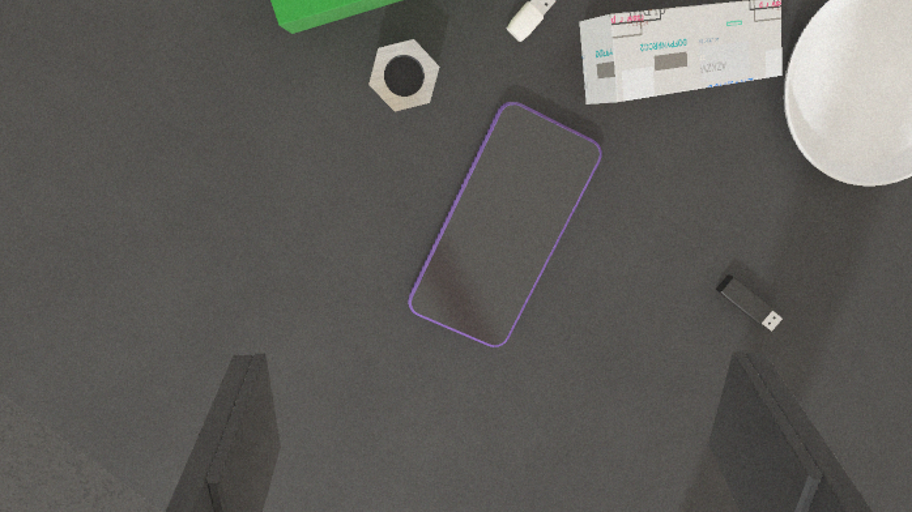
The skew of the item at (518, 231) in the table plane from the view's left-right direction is 64 degrees.
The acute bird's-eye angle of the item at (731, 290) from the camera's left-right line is 37 degrees.
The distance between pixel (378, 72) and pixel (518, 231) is 137 millimeters.
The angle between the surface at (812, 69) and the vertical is 90 degrees.
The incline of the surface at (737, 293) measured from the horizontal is 0 degrees.
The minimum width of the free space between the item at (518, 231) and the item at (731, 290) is 121 millimeters.
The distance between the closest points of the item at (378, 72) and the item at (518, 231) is 43 millimeters.
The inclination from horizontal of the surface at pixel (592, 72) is 69 degrees.
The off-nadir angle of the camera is 14 degrees.
